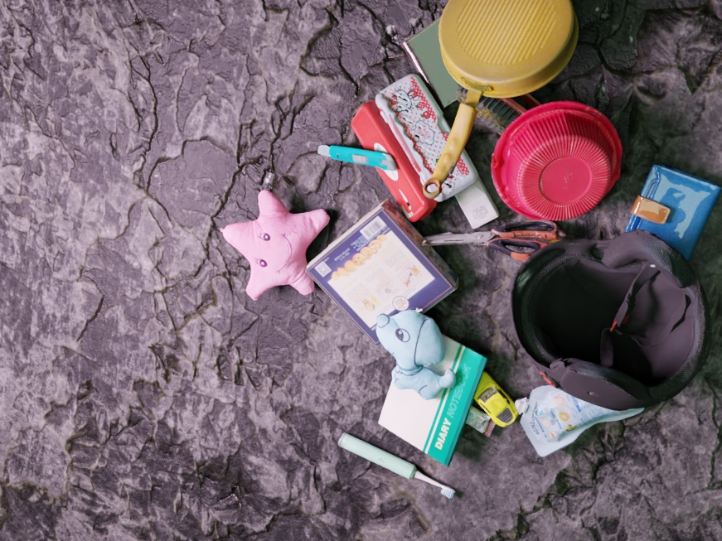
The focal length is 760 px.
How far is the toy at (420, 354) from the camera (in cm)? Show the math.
Edges: (401, 311), (430, 399)
Actual size ≈ 15.2 cm
Size in pixels = √((430 − 401)² + (399 − 311)²) = 93 px
Depth = focal length × actual size ÷ size in pixels = 760 × 15.2 ÷ 93 = 124.2 cm
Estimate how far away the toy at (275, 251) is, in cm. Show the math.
Edges: (260, 190), (260, 295)
Actual size ≈ 17.9 cm
Size in pixels = 295 − 190 = 105 px
Depth = focal length × actual size ÷ size in pixels = 760 × 17.9 ÷ 105 = 129.6 cm
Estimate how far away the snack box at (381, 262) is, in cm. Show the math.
Edges: (354, 223), (429, 309)
Actual size ≈ 18.7 cm
Size in pixels = √((429 − 354)² + (309 − 223)²) = 114 px
Depth = focal length × actual size ÷ size in pixels = 760 × 18.7 ÷ 114 = 124.7 cm
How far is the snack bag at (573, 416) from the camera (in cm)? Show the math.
Edges: (539, 456), (644, 408)
Actual size ≈ 18.3 cm
Size in pixels = √((644 − 539)² + (456 − 408)²) = 115 px
Depth = focal length × actual size ÷ size in pixels = 760 × 18.3 ÷ 115 = 120.9 cm
